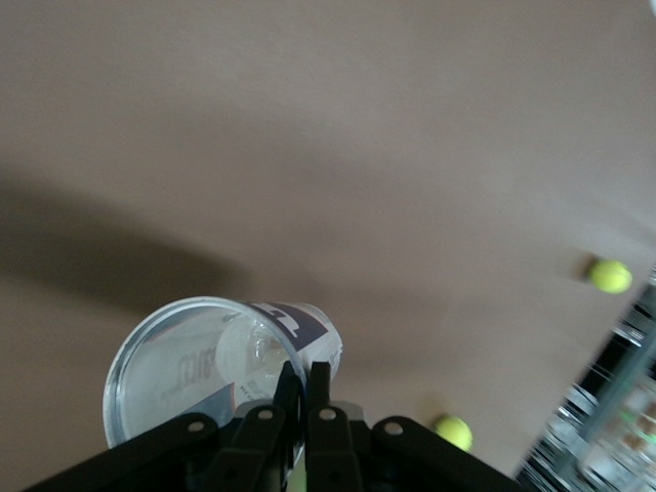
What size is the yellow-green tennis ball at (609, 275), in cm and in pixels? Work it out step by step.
True span ≈ 7.4 cm
Opposite edges: (596, 262), (624, 290)
Apparent span = √((624 - 596)² + (290 - 262)²) = 40 px
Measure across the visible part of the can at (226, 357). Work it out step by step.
True span ≈ 11.3 cm
Opposite edges: (107, 380), (338, 336)
Apparent span = √((338 - 107)² + (380 - 336)²) = 235 px
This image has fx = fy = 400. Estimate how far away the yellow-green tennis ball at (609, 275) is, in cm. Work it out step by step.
Distance = focal length × true span / apparent span = 400 × 7.4 / 40 = 74.0 cm
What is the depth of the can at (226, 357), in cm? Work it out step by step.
Distance = focal length × true span / apparent span = 400 × 11.3 / 235 = 19.2 cm
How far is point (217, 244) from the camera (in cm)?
36.2
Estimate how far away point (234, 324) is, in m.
0.23
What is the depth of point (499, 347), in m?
0.77
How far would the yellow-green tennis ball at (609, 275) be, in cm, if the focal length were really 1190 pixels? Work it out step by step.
Distance = focal length × true span / apparent span = 1190 × 7.4 / 40 = 220.2 cm
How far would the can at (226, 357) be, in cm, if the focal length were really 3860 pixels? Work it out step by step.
Distance = focal length × true span / apparent span = 3860 × 11.3 / 235 = 185.6 cm
